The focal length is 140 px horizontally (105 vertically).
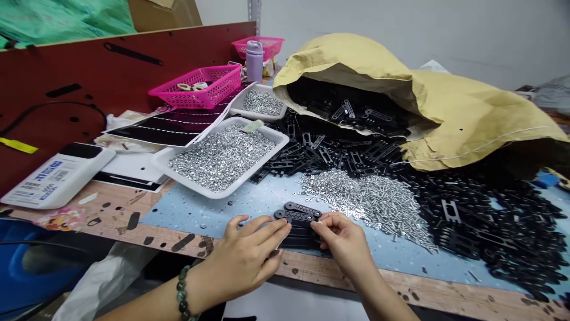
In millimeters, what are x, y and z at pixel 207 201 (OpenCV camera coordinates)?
(-147, 107, 279)

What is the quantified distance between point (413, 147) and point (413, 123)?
0.117m

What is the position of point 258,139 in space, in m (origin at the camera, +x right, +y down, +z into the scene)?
(-0.063, -0.078, 0.387)

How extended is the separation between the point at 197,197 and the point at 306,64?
1.560 feet

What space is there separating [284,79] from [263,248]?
1.396 feet

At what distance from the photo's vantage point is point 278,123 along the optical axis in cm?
39.1

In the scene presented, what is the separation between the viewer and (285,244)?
0.806 feet

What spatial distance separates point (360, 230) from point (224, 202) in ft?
0.801

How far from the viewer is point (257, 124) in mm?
343

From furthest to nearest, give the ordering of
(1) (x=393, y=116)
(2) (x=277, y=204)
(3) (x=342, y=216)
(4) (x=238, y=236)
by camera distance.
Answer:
(1) (x=393, y=116)
(2) (x=277, y=204)
(3) (x=342, y=216)
(4) (x=238, y=236)

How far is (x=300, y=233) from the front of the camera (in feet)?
0.845

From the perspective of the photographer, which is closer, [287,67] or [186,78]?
[287,67]

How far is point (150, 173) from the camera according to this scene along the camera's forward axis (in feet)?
0.918

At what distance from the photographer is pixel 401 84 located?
1.163 ft

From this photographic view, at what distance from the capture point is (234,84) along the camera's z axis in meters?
0.456

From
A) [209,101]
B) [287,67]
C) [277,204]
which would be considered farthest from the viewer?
[209,101]

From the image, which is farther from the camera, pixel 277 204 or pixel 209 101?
pixel 209 101

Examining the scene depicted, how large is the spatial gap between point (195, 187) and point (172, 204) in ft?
0.270

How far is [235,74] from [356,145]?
1.555 ft

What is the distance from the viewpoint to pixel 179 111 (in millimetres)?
419

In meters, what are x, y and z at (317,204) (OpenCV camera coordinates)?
(0.079, 0.126, 0.307)

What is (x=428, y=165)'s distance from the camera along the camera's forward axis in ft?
1.123

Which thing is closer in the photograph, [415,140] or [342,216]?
[342,216]
